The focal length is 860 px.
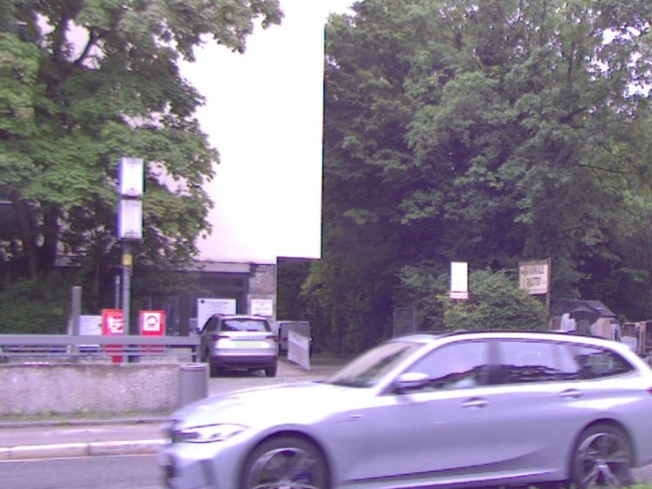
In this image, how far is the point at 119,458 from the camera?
10100 mm

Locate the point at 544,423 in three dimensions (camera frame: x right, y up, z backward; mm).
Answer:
(1863, -1458, -7067)

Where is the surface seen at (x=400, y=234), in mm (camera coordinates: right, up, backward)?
(2930, 349, -32752)

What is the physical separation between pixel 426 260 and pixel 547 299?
4310mm

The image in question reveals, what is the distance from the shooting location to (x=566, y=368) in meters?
8.68

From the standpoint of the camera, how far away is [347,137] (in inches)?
1189

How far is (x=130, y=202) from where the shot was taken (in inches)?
689

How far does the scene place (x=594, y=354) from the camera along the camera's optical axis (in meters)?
8.26

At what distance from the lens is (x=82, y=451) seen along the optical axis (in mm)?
10758

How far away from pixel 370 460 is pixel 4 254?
19.2m

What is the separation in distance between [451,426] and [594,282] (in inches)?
1216

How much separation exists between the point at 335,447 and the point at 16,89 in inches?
554

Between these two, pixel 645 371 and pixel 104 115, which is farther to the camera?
pixel 104 115

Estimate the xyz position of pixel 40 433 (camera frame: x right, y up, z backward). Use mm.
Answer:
(-3579, -2342, -11567)

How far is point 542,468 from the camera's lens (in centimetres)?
702

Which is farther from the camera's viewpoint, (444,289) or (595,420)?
(444,289)

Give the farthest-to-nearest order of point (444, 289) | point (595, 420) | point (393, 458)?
point (444, 289) > point (595, 420) > point (393, 458)

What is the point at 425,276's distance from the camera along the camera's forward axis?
1157 inches

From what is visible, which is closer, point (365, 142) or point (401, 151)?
point (401, 151)

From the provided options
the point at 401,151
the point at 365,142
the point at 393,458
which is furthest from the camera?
the point at 365,142

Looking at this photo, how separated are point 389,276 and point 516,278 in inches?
360

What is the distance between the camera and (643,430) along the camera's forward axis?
7.45 meters

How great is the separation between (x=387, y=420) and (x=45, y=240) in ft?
57.1
